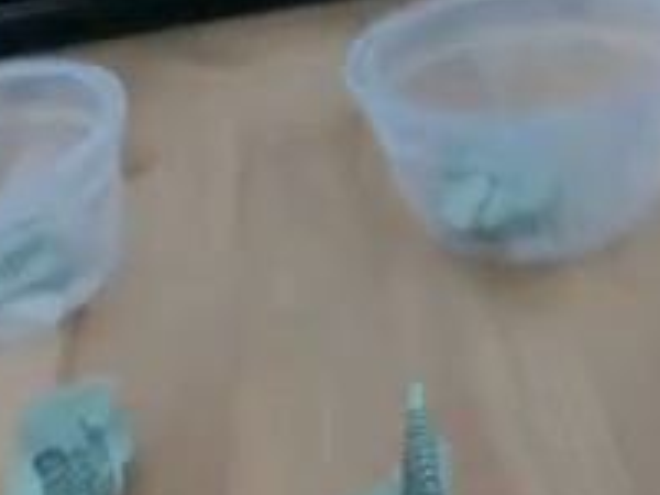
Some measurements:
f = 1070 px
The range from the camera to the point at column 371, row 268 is 32.7 cm.
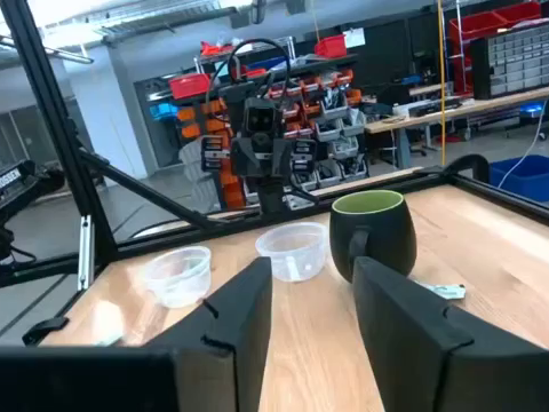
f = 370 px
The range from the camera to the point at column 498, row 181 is 261.9 cm.
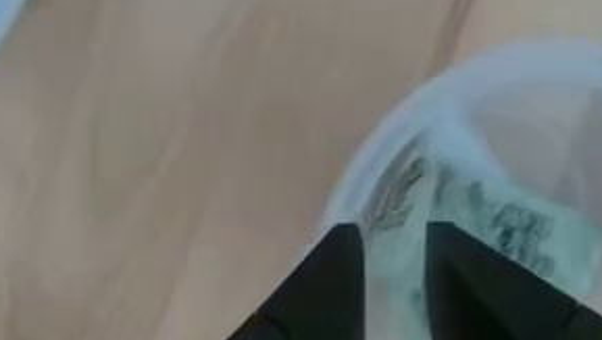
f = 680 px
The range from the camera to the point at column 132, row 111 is 17.6 cm.
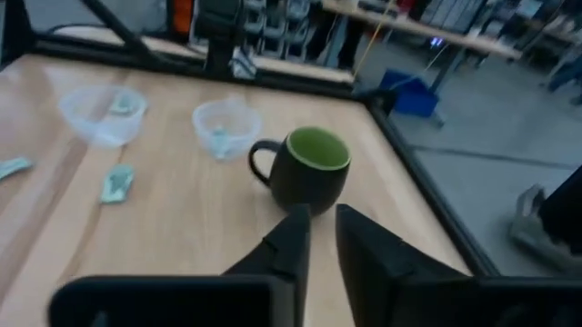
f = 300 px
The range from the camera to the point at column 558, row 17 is 451.0 cm.
